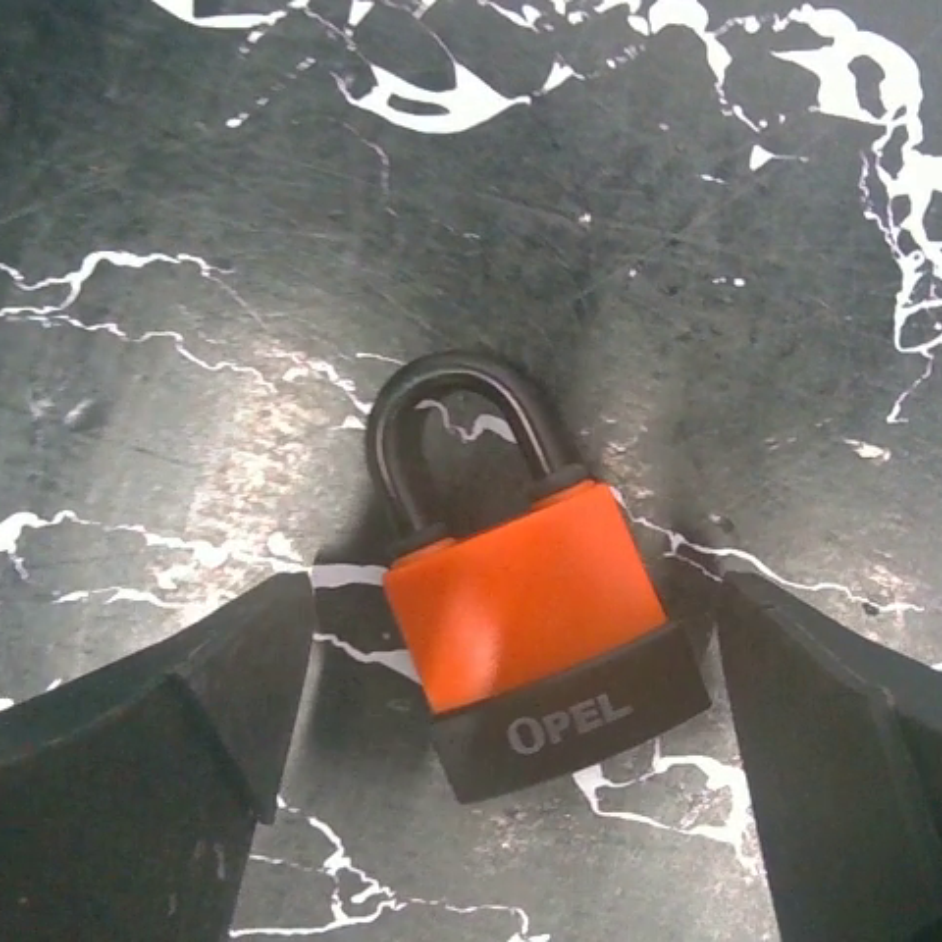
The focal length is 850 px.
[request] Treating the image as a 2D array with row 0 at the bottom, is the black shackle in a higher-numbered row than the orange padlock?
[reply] yes
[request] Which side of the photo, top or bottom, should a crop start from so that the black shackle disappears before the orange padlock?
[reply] top
